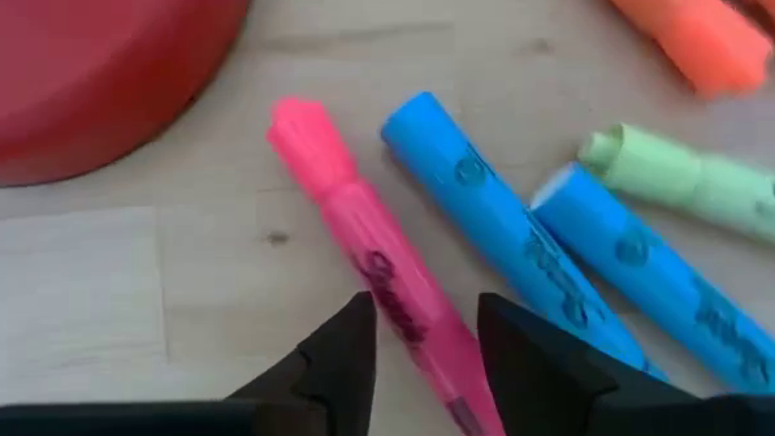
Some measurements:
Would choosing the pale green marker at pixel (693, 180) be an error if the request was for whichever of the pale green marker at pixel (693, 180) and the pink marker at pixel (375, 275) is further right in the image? No
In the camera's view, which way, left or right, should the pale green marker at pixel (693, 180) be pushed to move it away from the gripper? Right
